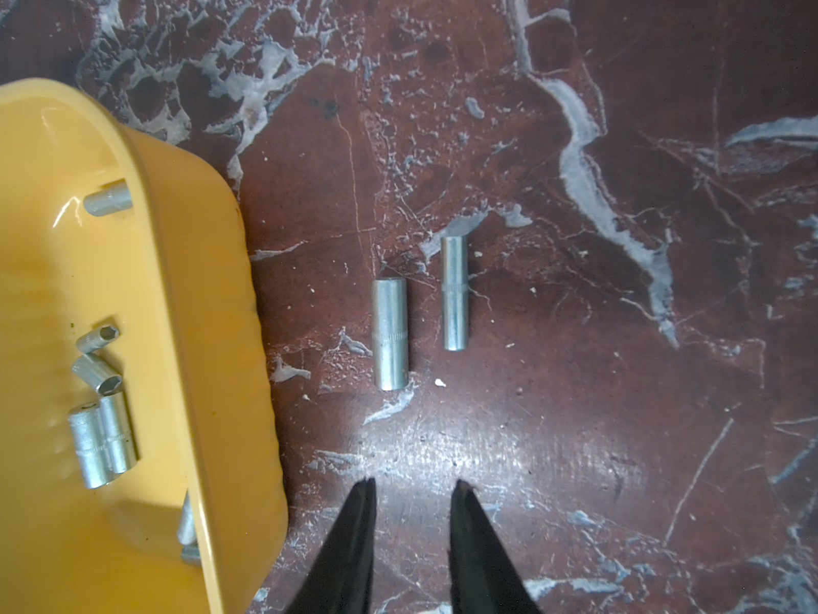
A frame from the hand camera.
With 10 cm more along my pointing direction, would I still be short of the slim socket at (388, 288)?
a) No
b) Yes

a

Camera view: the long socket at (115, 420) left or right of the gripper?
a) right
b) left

b

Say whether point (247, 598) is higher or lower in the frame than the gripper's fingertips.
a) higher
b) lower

b

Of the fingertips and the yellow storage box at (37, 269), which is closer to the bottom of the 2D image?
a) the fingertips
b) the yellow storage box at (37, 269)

a

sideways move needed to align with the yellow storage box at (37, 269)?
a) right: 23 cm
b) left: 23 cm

b

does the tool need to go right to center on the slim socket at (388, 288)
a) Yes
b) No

b

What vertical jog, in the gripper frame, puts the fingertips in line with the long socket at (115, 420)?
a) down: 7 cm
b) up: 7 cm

a

